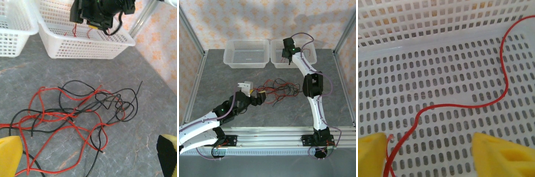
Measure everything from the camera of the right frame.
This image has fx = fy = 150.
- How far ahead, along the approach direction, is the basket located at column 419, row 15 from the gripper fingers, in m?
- 0.144 m
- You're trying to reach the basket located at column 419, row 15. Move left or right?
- Left
